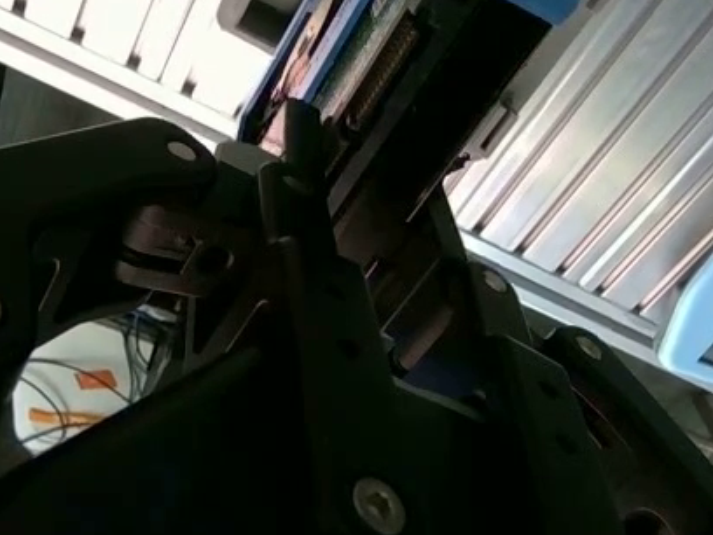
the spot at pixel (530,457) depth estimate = 86 mm.
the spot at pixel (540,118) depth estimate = 480 mm.
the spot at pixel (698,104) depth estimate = 480 mm.
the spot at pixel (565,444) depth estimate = 90 mm.
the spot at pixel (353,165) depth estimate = 134 mm.
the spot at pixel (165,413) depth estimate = 73 mm.
